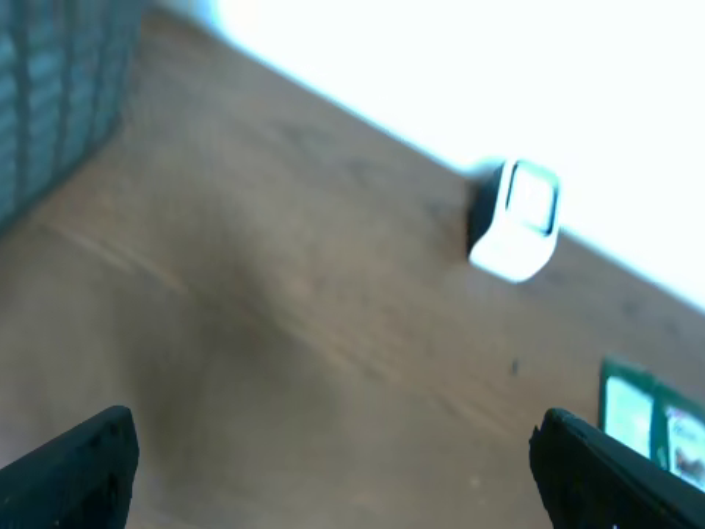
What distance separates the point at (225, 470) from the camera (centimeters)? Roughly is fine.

Close to 34 cm.

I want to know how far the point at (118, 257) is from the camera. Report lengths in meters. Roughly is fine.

It's 0.39 m away.

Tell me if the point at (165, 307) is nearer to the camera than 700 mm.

yes

